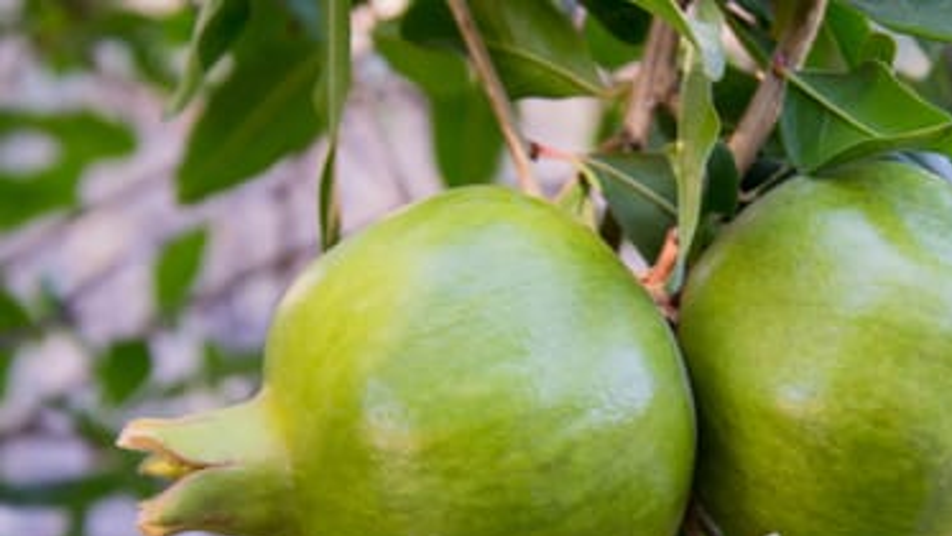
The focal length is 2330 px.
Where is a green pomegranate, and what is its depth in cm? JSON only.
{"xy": [453, 432], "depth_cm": 35.2}
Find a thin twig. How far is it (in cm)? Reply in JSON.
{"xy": [649, 82], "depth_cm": 43.6}
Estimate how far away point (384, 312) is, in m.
0.36
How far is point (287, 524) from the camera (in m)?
0.37
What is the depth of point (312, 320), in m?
0.37
